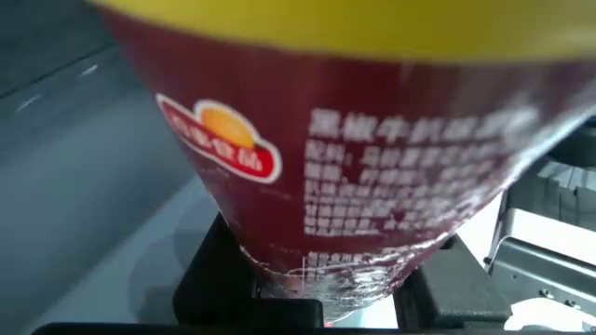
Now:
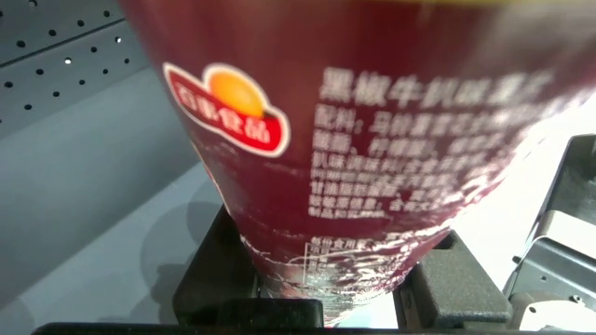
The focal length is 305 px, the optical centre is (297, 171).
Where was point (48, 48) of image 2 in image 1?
out of view
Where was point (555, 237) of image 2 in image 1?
[518, 237]
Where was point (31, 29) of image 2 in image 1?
out of view
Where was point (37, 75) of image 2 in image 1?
out of view
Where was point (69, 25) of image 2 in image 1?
out of view
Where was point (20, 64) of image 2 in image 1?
out of view
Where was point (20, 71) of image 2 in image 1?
out of view
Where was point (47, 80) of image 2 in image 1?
out of view
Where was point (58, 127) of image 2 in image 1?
out of view
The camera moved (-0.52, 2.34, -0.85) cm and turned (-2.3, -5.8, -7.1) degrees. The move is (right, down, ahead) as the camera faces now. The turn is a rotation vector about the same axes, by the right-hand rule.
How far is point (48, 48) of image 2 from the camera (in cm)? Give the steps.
Same point in image 1: out of view, so can't triangulate
Depth by eye ~ 26.3 cm
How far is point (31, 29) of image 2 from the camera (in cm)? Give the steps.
Same point in image 1: out of view, so can't triangulate
Depth by eye ~ 24.7 cm
